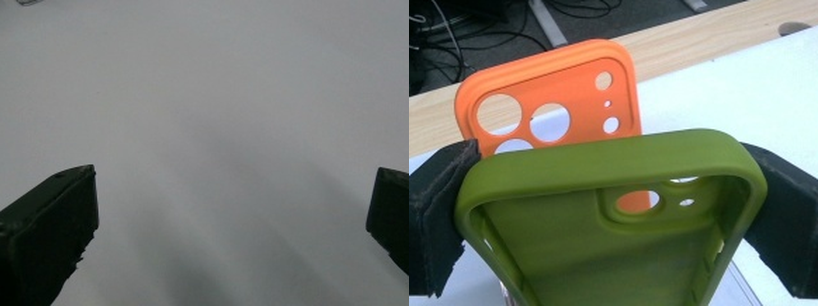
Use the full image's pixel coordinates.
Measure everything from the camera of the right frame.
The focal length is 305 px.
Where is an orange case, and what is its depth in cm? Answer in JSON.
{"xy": [557, 96], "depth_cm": 11.7}
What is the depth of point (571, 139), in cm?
13.0
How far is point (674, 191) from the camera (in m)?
0.08
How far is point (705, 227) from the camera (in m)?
0.09
